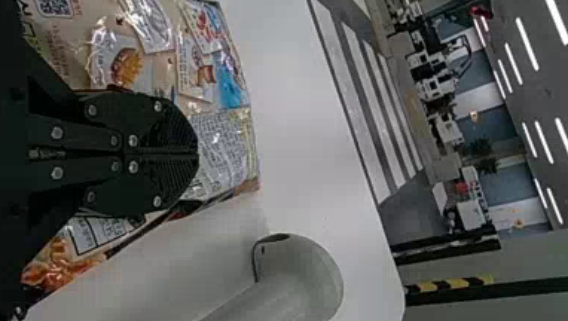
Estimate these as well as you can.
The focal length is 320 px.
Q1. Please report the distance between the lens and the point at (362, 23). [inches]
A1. I'd estimate 205.4 in.

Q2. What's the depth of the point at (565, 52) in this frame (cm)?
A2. 497.1 cm.

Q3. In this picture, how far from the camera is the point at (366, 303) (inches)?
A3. Maybe 17.4 in.

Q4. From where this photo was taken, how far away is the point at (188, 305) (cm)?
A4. Roughly 21.7 cm.

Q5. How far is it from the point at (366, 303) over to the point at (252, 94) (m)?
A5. About 0.320 m apart.

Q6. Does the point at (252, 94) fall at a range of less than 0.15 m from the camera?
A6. no

